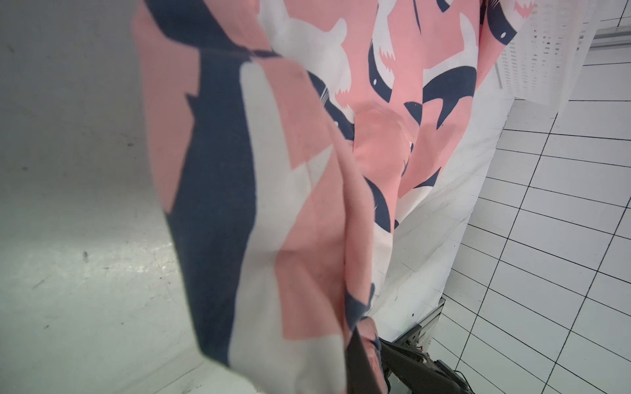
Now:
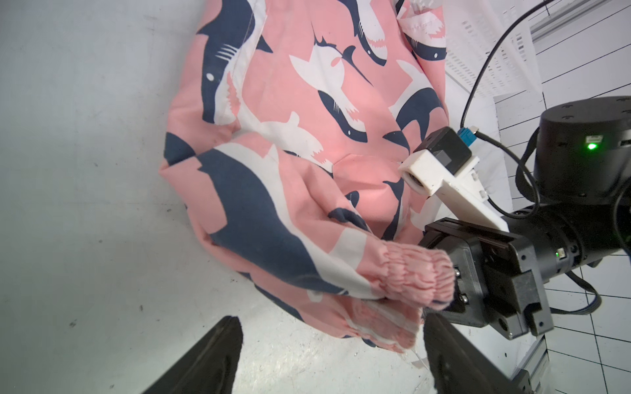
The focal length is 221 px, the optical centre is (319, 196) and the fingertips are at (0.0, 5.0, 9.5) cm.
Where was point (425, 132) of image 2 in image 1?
[444, 118]
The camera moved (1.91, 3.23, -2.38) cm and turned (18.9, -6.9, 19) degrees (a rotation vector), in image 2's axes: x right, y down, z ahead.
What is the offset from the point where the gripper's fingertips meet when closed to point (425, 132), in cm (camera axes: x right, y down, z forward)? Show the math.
Match in image 1: (444, 118)
Lens distortion: small, but non-square pixels can throw off triangulation
Depth by eye ≈ 28.3 cm
Right of the camera ≈ 13.5 cm
Down from the camera ≈ -7.7 cm
From the fingertips = (right, down, depth) - fingertips = (13.5, -7.7, 28.3) - (0.0, 5.0, 9.5) = (13.5, -12.7, 18.8) cm
Between the fingers? no
